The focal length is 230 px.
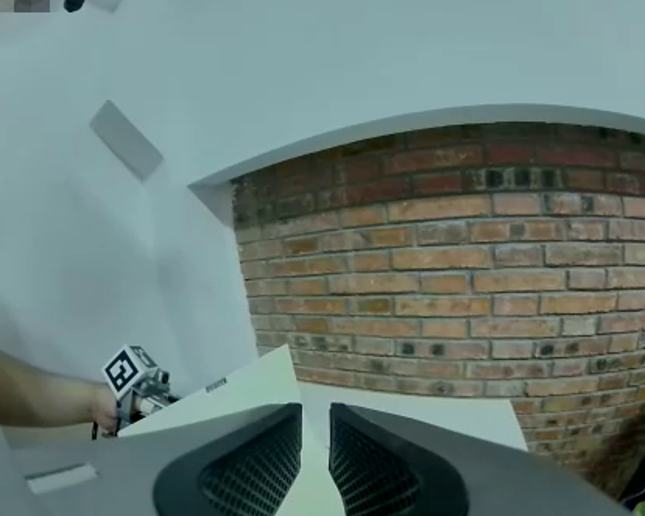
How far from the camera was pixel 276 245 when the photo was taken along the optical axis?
2.270ft

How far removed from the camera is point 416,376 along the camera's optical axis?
567 mm

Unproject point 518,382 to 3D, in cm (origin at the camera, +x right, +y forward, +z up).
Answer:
(52.0, 45.9, -30.9)

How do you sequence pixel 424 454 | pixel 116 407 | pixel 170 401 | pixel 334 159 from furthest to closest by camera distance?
pixel 334 159
pixel 170 401
pixel 116 407
pixel 424 454

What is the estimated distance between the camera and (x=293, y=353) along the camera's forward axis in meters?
0.71

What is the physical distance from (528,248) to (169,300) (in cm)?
97.3

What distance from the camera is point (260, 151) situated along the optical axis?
0.50 meters

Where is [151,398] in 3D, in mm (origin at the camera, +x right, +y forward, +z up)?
(-261, 269, -204)

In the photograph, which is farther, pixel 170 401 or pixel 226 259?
pixel 226 259

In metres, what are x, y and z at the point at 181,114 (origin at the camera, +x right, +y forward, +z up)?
(-0.396, 0.577, 0.422)

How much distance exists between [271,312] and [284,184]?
39.0 centimetres

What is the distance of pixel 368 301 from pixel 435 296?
0.17 meters

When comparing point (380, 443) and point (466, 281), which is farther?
point (466, 281)

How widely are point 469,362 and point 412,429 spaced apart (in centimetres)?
59.2

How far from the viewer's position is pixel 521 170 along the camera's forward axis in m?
0.43

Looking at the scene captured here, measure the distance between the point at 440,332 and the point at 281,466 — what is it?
56.3cm

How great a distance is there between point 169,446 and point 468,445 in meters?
0.10

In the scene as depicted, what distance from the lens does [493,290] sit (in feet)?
1.58

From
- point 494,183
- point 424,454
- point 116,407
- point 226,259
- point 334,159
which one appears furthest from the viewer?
point 226,259

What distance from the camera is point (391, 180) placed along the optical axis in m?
0.55

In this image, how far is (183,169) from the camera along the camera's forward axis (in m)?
0.59

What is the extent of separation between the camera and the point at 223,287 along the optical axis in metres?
0.70

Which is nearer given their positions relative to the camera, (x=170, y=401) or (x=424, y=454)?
(x=424, y=454)
